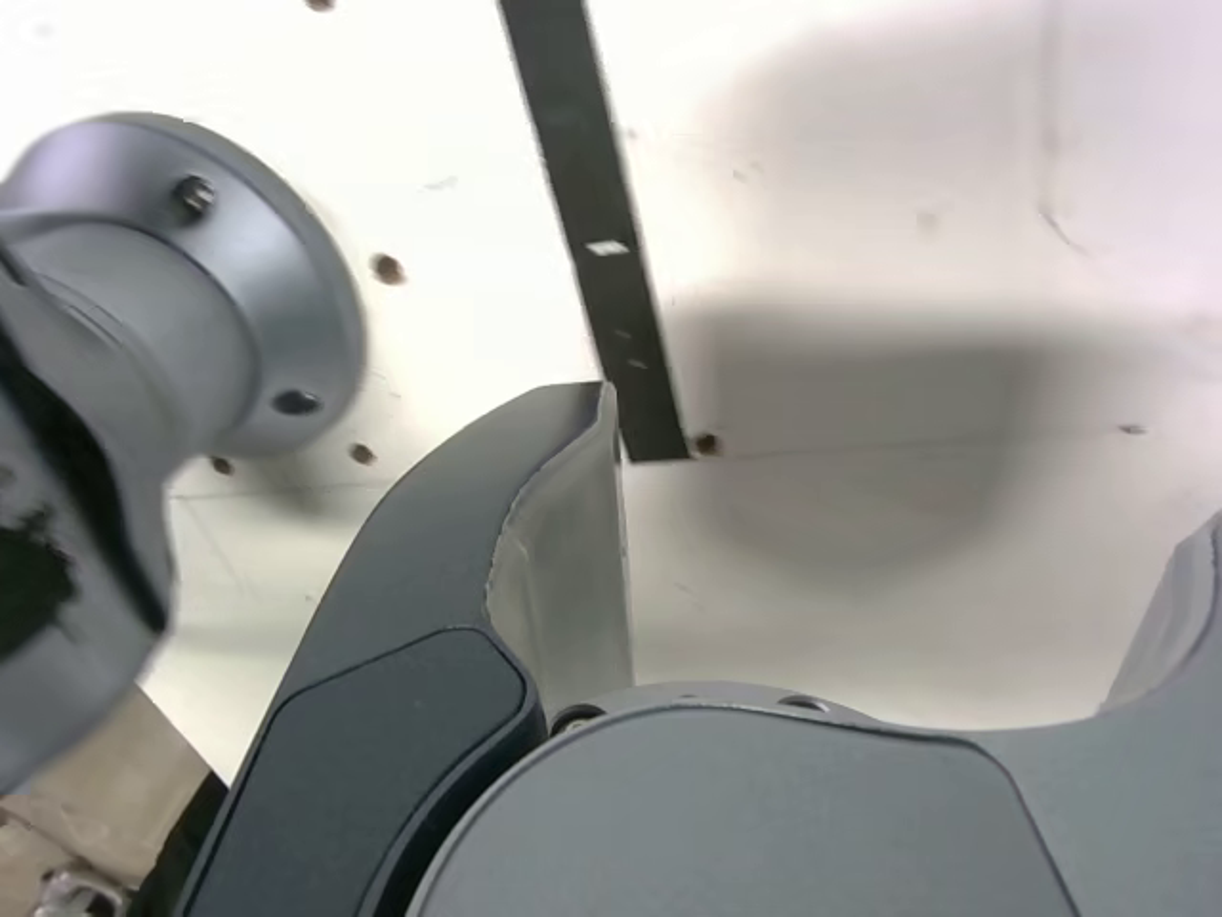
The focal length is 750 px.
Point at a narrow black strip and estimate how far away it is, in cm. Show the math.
Pixel: (590, 213)
Opposite edges: (566, 237), (634, 218)
Size in pixels = sqrt((634 - 566)^2 + (237 - 218)^2) = 71 px
Actual size: about 1.8 cm
Depth = focal length * actual size / size in pixels = 750 * 1.8 / 71 = 19.0 cm
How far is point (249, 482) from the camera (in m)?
0.27
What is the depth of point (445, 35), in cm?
16.9
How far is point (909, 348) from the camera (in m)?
0.19
